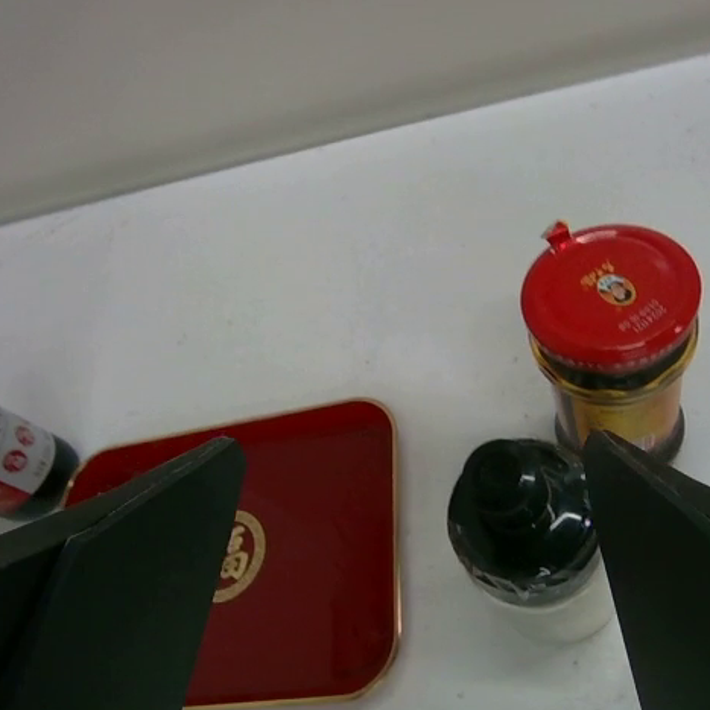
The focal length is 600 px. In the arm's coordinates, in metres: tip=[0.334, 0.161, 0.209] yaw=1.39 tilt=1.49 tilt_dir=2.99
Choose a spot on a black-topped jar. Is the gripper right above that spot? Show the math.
Black-topped jar: pixel (522, 525)
Where the gripper would land: (482, 543)
Error right in the picture: about 0.015 m
Error up in the picture: about 0.002 m
Picture right, in the arm's axes = (cos(yaw), sin(yaw)) = (cos(1.39), sin(1.39)) = (0.180, 0.984)
Picture up, in the arm's axes = (-sin(yaw), cos(yaw)) = (-0.984, 0.180)
Move = error right * picture right + error up * picture up = 0.015 * (0.180, 0.984) + 0.002 * (-0.984, 0.180) = (0.001, 0.015) m
Goal = tip + move = (0.334, 0.161) + (0.001, 0.015) = (0.335, 0.176) m
Distance to move = sqrt(0.001^2 + 0.015^2) = 0.015 m
Lined up (within 0.02 m)? 0.015 < 0.02, so yes
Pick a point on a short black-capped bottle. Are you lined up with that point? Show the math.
Short black-capped bottle: pixel (8, 467)
Where the gripper would land: (482, 543)
Error right in the picture: about -0.325 m
Error up in the picture: about 0.101 m
Picture right, in the arm's axes = (cos(yaw), sin(yaw)) = (cos(1.39), sin(1.39)) = (0.180, 0.984)
Picture up, in the arm's axes = (-sin(yaw), cos(yaw)) = (-0.984, 0.180)
Move = error right * picture right + error up * picture up = -0.325 * (0.180, 0.984) + 0.101 * (-0.984, 0.180) = (-0.158, -0.302) m
Goal = tip + move = (0.334, 0.161) + (-0.158, -0.302) = (0.176, -0.141) m
Distance to move = sqrt((-0.158)^2 + (-0.302)^2) = 0.341 m
Lined up (within 0.02 m)? 0.341 >= 0.02, so no
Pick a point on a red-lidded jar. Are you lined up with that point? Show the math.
Red-lidded jar: pixel (608, 297)
Where the gripper would land: (482, 543)
Error right in the picture: about 0.058 m
Error up in the picture: about 0.079 m
Picture right, in the arm's axes = (cos(yaw), sin(yaw)) = (cos(1.39), sin(1.39)) = (0.180, 0.984)
Picture up, in the arm's axes = (-sin(yaw), cos(yaw)) = (-0.984, 0.180)
Move = error right * picture right + error up * picture up = 0.058 * (0.180, 0.984) + 0.079 * (-0.984, 0.180) = (-0.067, 0.071) m
Goal = tip + move = (0.334, 0.161) + (-0.067, 0.071) = (0.267, 0.232) m
Distance to move = sqrt((-0.067)^2 + 0.071^2) = 0.098 m
Lined up (within 0.02 m)? 0.098 >= 0.02, so no
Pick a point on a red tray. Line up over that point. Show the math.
Red tray: pixel (304, 619)
Where the gripper would land: (482, 543)
Error right in the picture: about -0.127 m
Error up in the picture: about 0.007 m (measured parallel to the ground, though from here the point appears below the landing spot)
Picture right, in the arm's axes = (cos(yaw), sin(yaw)) = (cos(1.39), sin(1.39)) = (0.180, 0.984)
Picture up, in the arm's axes = (-sin(yaw), cos(yaw)) = (-0.984, 0.180)
Move = error right * picture right + error up * picture up = -0.127 * (0.180, 0.984) + 0.007 * (-0.984, 0.180) = (-0.030, -0.124) m
Goal = tip + move = (0.334, 0.161) + (-0.030, -0.124) = (0.304, 0.037) m
Distance to move = sqrt((-0.030)^2 + (-0.124)^2) = 0.128 m
Lined up before moving (within 0.02 m)? 0.128 >= 0.02, so no
